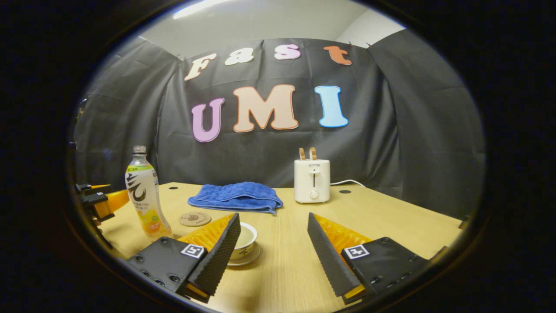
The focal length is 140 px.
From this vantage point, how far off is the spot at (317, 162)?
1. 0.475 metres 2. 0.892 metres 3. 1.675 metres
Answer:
1.
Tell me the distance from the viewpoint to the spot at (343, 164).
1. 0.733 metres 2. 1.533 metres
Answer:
1.
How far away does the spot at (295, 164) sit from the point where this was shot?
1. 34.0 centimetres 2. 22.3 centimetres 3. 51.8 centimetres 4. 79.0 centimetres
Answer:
3.
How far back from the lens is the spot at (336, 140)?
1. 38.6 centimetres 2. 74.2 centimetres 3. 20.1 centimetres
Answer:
2.
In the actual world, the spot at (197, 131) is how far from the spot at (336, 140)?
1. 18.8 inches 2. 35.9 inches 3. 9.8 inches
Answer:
2.
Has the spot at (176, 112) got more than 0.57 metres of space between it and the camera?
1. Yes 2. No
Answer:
1.
